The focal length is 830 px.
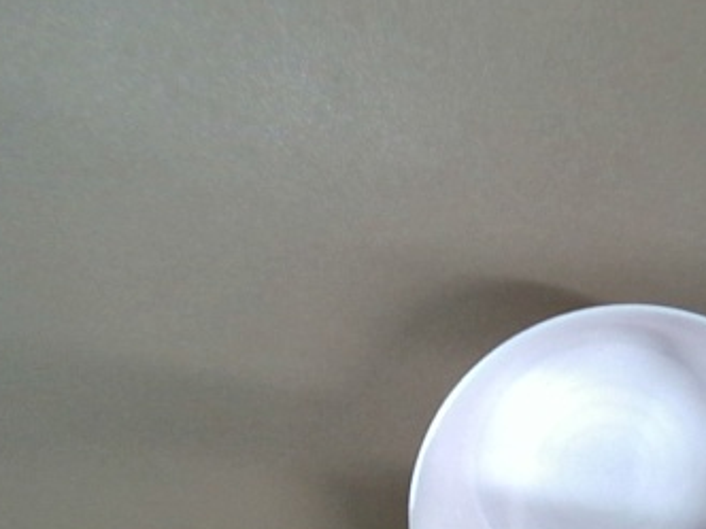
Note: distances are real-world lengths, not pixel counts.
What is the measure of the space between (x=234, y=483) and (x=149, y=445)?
1.20 inches

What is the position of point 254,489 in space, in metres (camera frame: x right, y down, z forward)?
(-0.032, 0.075, 0.276)

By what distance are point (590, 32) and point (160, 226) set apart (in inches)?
5.76

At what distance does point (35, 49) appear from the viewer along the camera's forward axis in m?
0.275

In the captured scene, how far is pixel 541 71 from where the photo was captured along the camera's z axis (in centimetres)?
25.0

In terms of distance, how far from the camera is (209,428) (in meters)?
0.277

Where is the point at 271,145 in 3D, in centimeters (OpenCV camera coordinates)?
(-2.4, -3.6, 26.6)

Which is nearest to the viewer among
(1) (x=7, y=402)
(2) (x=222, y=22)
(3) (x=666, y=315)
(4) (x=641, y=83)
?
(3) (x=666, y=315)

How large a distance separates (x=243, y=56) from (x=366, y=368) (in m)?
0.104

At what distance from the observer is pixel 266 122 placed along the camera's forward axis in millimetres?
265

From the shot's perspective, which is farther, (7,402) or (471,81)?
(7,402)

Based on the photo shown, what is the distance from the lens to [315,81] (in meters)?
0.262

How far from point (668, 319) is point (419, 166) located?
0.292 feet

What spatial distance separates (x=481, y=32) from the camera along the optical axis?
25.2 cm

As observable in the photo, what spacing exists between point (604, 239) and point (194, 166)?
130 millimetres

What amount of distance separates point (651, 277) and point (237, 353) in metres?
0.135

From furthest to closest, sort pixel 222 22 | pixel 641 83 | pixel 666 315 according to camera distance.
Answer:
pixel 222 22 > pixel 641 83 > pixel 666 315

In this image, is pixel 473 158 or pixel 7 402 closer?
pixel 473 158

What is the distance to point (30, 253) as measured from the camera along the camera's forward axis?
281 millimetres

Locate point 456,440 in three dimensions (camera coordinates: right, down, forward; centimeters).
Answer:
(3.2, 5.5, 25.0)

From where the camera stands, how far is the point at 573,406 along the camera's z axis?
25.2cm

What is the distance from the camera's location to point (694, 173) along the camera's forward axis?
24.4 centimetres

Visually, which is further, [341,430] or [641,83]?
[341,430]
